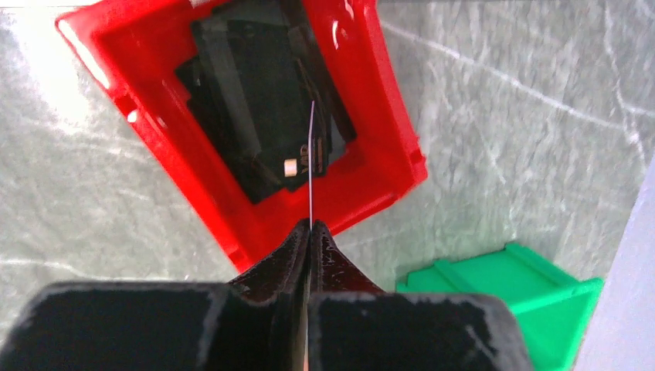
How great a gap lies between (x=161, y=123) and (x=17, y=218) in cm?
14.6

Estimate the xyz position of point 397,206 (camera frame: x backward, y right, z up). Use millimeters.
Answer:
(-296, 63, -17)

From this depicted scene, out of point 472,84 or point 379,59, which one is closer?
point 379,59

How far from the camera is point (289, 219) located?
0.806ft

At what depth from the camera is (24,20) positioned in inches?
6.89

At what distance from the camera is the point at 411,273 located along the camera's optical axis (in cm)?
33.0

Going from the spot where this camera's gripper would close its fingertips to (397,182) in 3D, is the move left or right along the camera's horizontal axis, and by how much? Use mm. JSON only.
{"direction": "right", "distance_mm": 53}

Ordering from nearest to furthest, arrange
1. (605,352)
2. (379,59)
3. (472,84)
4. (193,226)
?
(379,59) → (193,226) → (472,84) → (605,352)

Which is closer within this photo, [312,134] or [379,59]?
[379,59]

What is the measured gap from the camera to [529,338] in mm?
363

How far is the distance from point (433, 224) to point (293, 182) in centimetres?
15.0

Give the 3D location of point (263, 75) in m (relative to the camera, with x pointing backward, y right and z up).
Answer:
(-0.203, -0.039, 0.069)

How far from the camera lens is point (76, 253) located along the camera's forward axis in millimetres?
227

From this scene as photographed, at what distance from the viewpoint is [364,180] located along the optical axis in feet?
0.800

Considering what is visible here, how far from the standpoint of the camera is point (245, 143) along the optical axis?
0.720 ft

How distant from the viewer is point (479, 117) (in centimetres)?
28.7

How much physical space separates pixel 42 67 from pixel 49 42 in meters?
0.015

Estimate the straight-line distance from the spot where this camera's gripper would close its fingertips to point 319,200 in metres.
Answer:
0.097

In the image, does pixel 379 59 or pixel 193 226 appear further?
pixel 193 226

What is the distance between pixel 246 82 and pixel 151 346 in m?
0.191

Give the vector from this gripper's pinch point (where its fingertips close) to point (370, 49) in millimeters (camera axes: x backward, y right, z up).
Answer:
(-13, 27, 85)

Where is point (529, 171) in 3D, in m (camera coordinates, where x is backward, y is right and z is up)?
(-0.330, 0.202, 0.016)

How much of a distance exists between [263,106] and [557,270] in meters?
0.309

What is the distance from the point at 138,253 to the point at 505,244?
1.151 ft

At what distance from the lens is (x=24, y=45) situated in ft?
0.586

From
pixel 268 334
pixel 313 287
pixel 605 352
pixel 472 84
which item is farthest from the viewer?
pixel 605 352

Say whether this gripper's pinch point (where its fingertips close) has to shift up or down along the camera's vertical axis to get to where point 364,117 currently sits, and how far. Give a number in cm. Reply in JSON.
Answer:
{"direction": "up", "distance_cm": 6.3}
